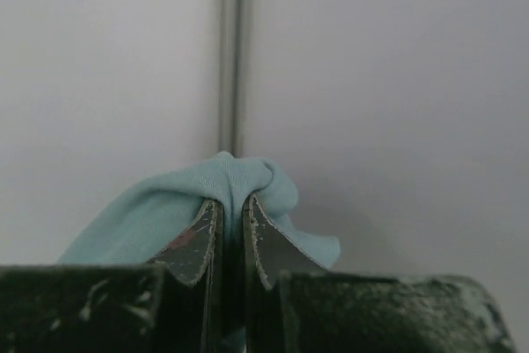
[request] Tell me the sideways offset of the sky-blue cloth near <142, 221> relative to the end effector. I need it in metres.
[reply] left 0.039
